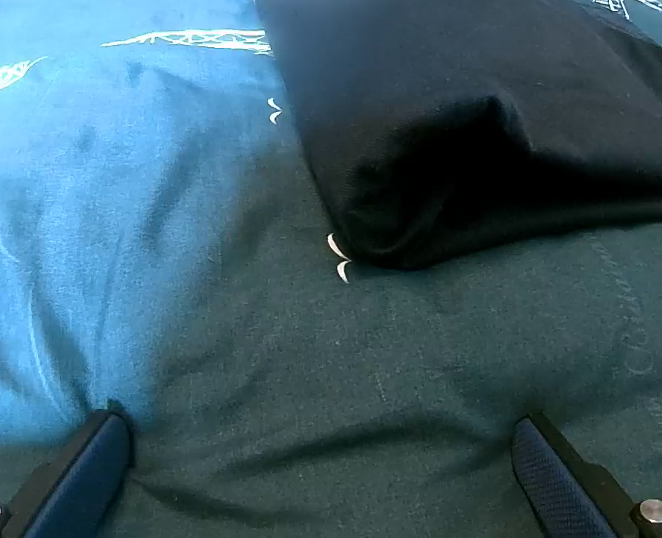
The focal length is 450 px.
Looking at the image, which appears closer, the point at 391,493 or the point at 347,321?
the point at 391,493

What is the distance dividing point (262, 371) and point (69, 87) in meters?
0.18

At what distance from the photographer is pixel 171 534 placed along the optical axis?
80mm

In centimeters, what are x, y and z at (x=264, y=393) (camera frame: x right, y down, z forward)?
(-1.5, 2.8, 9.9)

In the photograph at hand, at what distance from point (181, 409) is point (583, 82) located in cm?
17.8

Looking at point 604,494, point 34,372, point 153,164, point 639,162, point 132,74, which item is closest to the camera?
point 604,494

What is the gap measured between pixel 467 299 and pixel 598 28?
0.22m

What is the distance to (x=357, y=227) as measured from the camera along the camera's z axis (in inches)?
4.58

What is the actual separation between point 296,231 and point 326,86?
0.05 metres

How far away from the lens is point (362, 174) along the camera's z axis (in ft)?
0.34

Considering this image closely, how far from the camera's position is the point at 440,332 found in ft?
0.36

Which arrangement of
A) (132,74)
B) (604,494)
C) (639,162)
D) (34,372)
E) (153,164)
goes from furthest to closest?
(132,74) > (153,164) > (639,162) > (34,372) > (604,494)

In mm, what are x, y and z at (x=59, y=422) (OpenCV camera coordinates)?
(-64, 35, 88)

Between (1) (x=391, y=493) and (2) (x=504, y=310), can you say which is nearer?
(1) (x=391, y=493)

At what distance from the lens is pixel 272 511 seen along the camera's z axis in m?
0.08

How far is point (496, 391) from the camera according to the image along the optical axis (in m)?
0.10

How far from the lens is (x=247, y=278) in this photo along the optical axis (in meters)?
0.12

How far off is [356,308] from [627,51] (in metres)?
0.23

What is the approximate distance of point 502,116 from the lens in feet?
0.33

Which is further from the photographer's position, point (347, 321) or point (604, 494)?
point (347, 321)

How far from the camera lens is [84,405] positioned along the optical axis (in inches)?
3.67

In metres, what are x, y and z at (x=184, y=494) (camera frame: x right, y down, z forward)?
(-0.031, 0.048, 0.085)

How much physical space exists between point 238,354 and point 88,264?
0.174 feet
